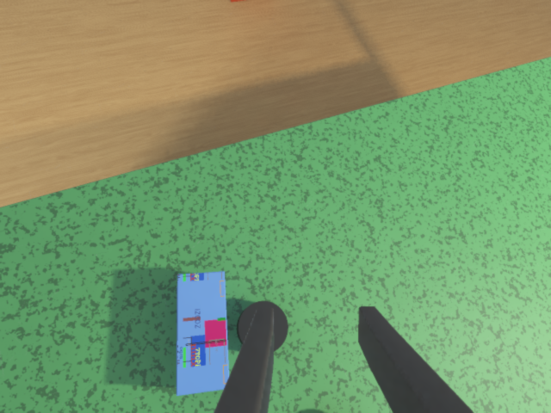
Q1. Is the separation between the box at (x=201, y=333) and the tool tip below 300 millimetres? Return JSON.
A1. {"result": true}

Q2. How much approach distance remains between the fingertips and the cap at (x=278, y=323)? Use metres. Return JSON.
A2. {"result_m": 0.189}

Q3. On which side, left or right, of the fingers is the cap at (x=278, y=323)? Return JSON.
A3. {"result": "left"}

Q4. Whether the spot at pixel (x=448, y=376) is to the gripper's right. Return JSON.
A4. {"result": true}

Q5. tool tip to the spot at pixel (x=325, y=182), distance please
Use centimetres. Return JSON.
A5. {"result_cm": 31.7}

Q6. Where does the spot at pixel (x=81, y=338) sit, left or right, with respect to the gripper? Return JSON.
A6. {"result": "left"}

